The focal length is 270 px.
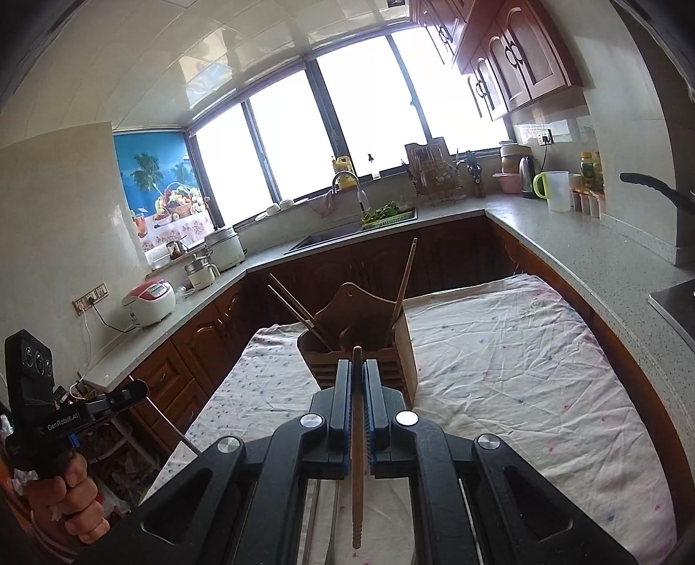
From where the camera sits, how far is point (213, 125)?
2.015 meters

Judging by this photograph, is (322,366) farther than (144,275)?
No

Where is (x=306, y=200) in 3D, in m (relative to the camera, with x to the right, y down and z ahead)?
(-0.305, -0.616, 1.945)

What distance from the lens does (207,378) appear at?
1.165 metres

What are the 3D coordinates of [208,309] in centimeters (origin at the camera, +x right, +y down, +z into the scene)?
(-73.9, 13.3, 128.7)

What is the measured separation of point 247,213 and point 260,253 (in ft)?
1.880

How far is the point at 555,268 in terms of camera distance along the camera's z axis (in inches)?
19.55

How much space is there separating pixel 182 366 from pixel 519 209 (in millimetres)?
1690

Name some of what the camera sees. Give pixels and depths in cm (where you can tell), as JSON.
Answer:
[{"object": "wooden utensil holder", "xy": [370, 339], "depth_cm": 37.9}, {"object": "wooden chopstick", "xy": [357, 470]}, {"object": "sink", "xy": [348, 230]}]

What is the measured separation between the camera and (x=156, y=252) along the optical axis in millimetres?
1571

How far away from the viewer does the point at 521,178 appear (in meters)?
1.143

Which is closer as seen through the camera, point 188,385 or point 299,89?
point 188,385

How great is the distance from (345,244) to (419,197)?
62.5 cm

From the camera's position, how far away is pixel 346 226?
1.849 meters

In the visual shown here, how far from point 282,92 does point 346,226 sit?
52.61 inches

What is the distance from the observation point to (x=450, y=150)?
1596mm

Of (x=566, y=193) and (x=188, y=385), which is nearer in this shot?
(x=566, y=193)

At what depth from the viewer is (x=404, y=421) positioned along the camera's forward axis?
0.239 feet
